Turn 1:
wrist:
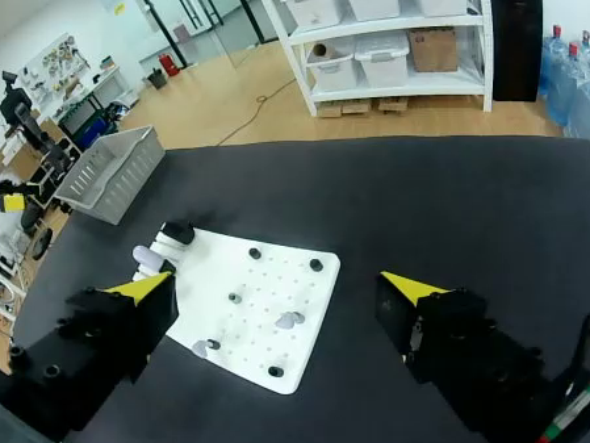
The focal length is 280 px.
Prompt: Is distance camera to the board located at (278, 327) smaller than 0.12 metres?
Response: no

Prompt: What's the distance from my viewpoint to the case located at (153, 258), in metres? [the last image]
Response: about 0.325 metres

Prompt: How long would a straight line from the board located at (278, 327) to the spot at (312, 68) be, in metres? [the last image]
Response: about 1.576 metres

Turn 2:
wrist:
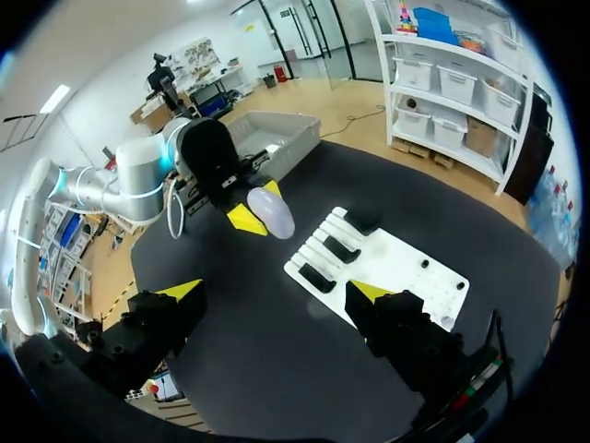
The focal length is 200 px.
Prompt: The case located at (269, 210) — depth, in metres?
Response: about 0.172 metres

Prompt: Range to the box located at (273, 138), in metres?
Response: about 0.622 metres

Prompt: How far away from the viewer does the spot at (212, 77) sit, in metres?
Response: about 3.220 metres

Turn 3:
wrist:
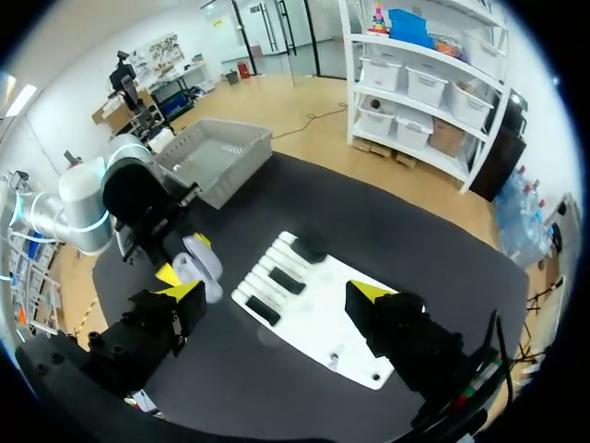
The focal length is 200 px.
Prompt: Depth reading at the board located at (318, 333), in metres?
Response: about 0.255 metres

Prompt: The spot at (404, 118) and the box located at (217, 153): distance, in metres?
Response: about 1.354 metres

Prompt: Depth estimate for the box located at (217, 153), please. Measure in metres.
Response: about 0.578 metres

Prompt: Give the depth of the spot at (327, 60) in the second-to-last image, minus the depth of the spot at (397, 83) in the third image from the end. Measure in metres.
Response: 1.234 metres

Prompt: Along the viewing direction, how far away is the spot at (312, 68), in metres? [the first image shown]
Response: about 1.476 metres

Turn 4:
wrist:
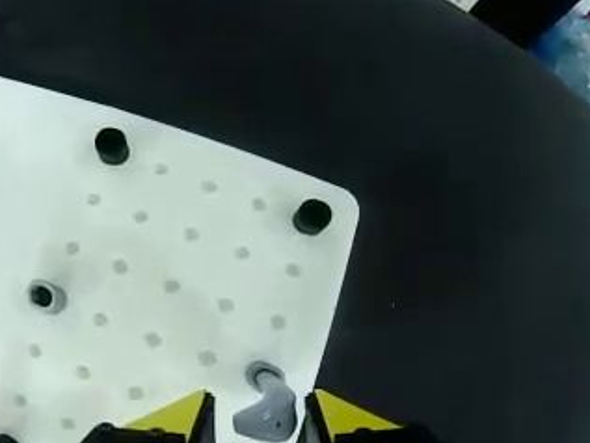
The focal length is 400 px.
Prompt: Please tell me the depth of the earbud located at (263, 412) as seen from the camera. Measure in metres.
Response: about 0.094 metres

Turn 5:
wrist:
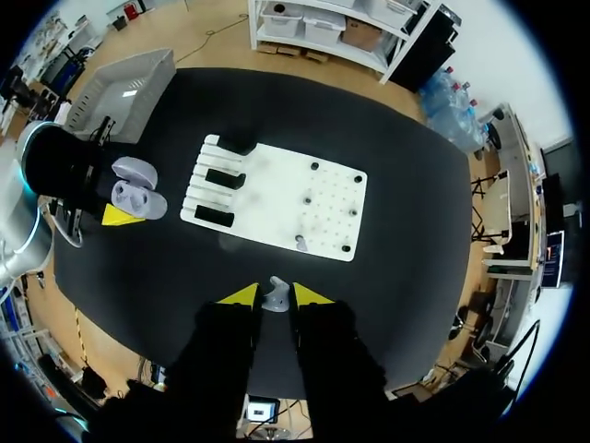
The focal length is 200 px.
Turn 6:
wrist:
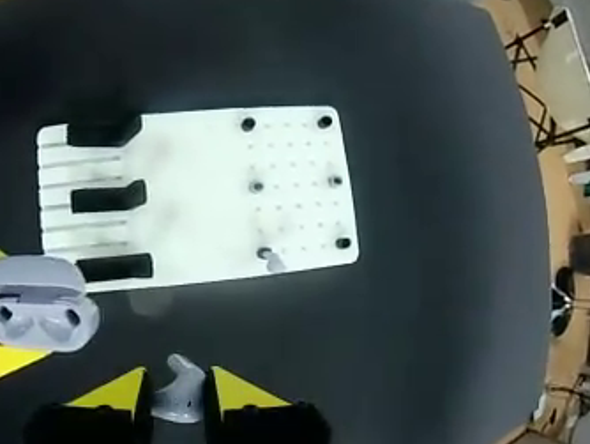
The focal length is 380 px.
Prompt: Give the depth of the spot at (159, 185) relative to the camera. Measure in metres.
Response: about 0.313 metres

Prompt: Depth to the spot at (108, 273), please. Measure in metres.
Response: about 0.272 metres

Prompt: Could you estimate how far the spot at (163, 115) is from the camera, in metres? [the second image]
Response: about 2.424 metres

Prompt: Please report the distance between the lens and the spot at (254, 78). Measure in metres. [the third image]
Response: about 3.367 metres

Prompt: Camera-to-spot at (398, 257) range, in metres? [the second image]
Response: about 0.271 metres

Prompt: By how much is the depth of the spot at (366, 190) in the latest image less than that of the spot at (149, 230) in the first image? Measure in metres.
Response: 0.068 metres

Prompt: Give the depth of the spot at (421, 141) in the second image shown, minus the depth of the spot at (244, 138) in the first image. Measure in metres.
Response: -0.697 metres

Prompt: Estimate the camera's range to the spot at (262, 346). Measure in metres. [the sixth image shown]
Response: about 0.338 metres

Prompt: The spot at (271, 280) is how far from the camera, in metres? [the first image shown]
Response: about 0.311 metres

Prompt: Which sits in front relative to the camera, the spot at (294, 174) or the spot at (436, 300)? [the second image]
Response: the spot at (436, 300)

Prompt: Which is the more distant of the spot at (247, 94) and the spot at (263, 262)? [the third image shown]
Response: the spot at (247, 94)

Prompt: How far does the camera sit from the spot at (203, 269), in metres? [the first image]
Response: about 0.354 metres

